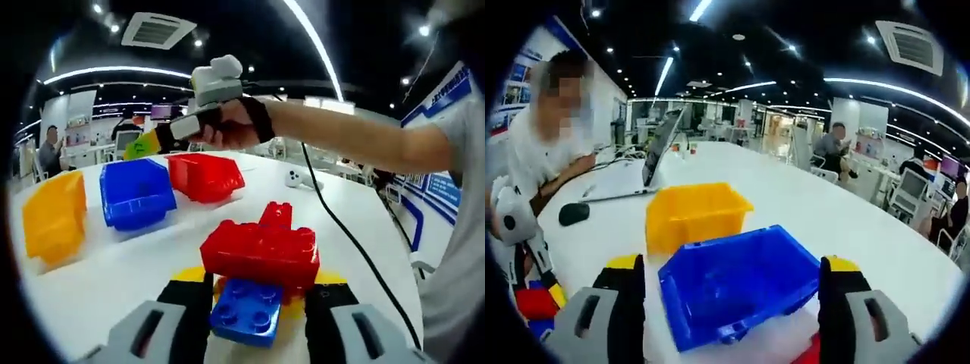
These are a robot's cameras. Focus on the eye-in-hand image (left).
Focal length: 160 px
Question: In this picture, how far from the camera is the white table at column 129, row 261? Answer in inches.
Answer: 5.1 inches

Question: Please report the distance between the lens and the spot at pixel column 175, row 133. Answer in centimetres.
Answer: 17.0 centimetres

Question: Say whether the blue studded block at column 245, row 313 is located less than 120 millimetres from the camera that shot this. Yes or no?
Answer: yes

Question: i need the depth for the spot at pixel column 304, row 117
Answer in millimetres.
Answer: 196 millimetres

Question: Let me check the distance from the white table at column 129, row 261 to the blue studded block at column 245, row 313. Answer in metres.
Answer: 0.150 metres

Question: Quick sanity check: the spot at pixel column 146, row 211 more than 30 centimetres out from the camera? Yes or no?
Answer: no

